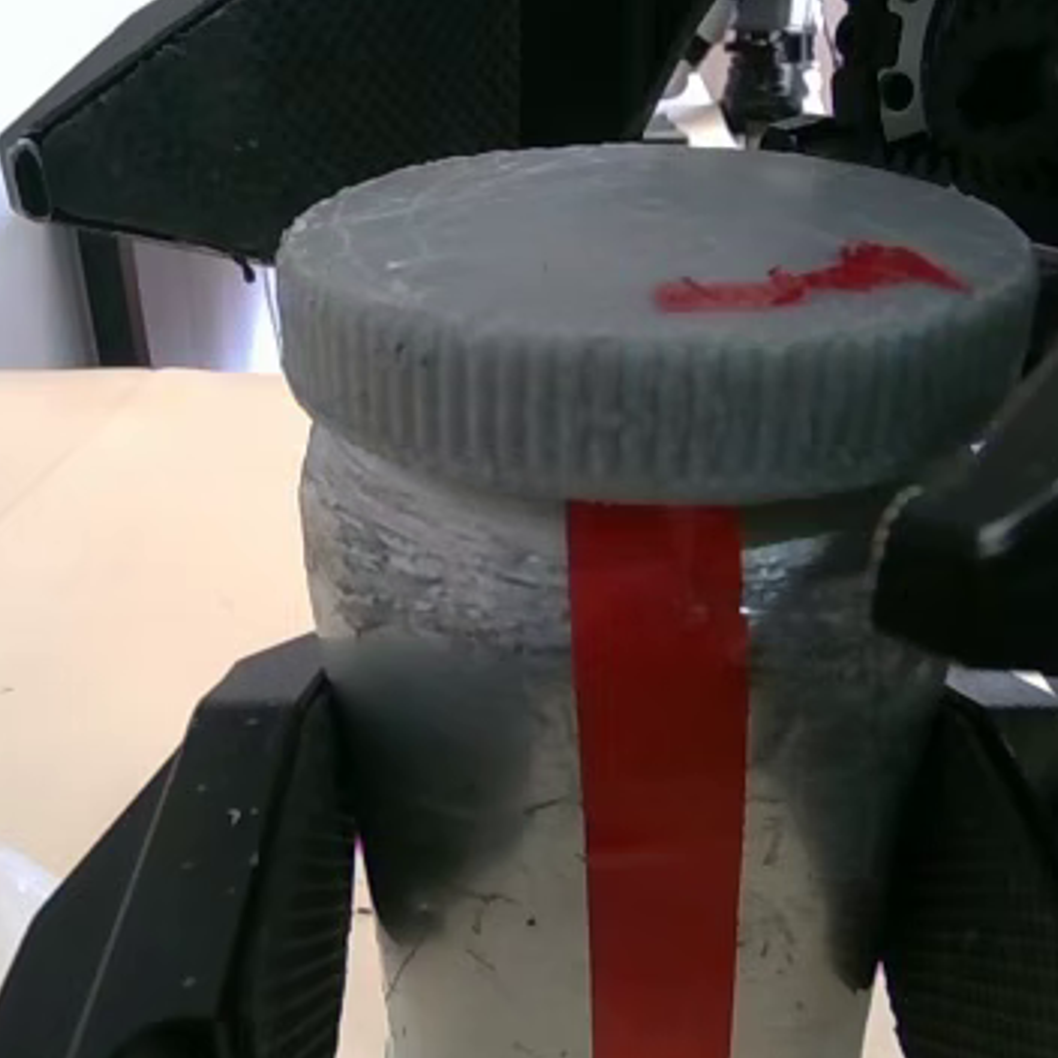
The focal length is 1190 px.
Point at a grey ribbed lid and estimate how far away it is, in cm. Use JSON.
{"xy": [479, 335], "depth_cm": 6.0}
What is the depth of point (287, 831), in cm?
7.0
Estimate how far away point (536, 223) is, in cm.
7.6
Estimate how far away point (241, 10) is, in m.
0.094
